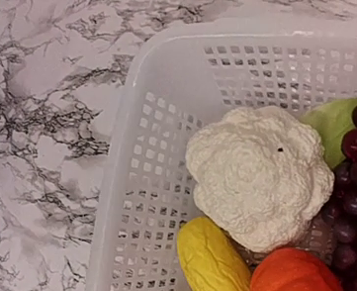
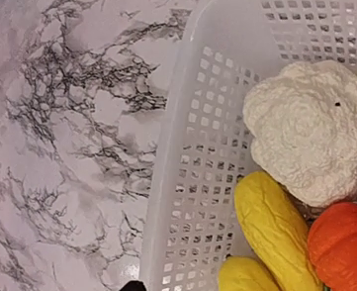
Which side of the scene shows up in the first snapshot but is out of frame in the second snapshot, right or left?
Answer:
right
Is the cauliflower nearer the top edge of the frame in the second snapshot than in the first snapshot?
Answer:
yes
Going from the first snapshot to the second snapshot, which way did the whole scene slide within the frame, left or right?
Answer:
right
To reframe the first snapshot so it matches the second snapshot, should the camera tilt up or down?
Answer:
down
